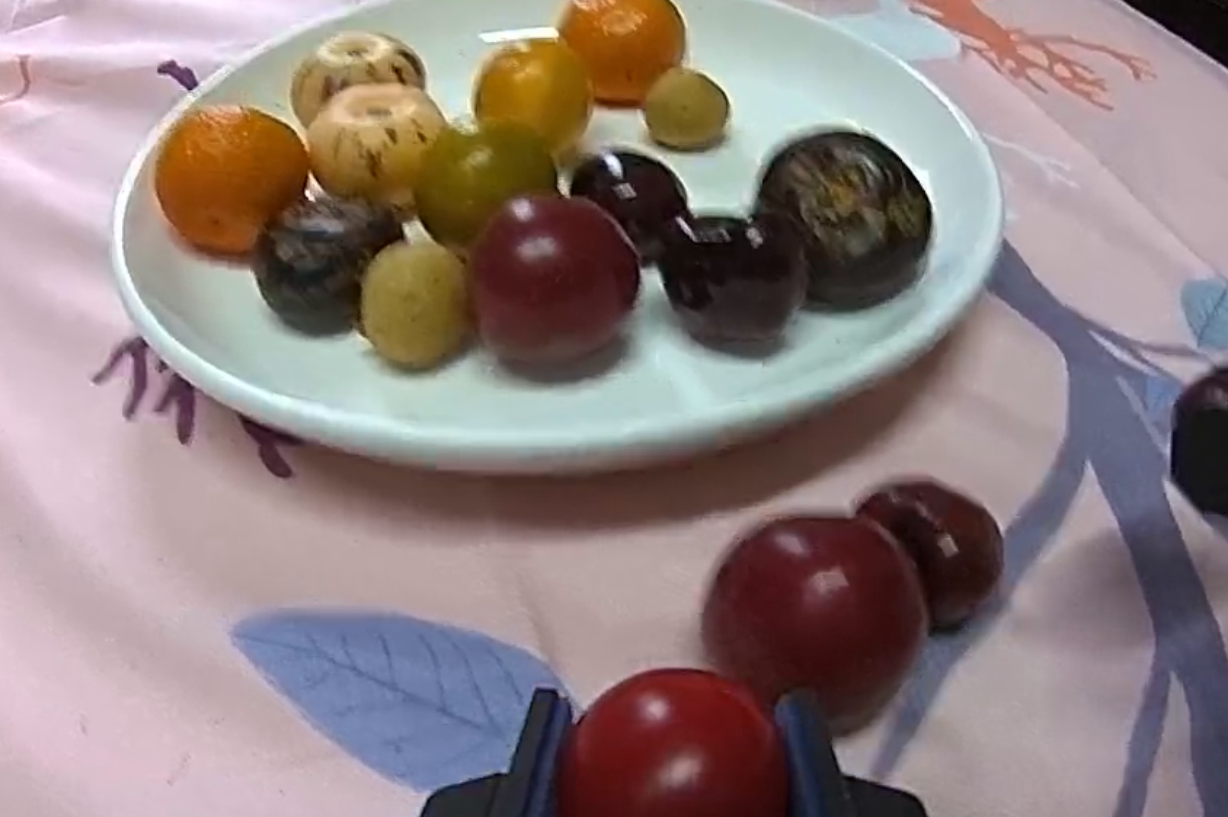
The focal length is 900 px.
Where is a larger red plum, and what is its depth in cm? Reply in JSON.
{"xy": [816, 618], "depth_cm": 14.0}
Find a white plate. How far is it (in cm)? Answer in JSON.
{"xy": [904, 349], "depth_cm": 18.0}
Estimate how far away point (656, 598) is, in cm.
17.8
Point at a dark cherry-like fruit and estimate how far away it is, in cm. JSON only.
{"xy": [940, 545], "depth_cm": 16.4}
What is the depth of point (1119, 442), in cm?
21.3
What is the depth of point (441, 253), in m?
0.20
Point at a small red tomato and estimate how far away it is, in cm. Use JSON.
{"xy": [674, 793], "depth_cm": 9.7}
